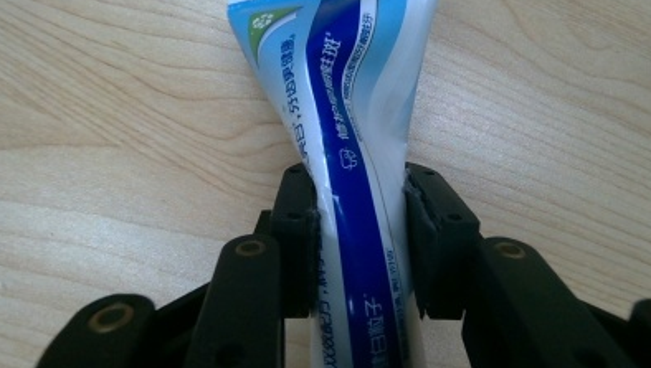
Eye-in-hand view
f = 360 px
[request] camera to the tube distance pls
Not visible? Then just say 'none'.
[reply] approximately 3.1in
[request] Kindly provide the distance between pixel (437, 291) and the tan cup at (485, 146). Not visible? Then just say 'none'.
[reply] none
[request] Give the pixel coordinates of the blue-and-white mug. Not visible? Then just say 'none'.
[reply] none
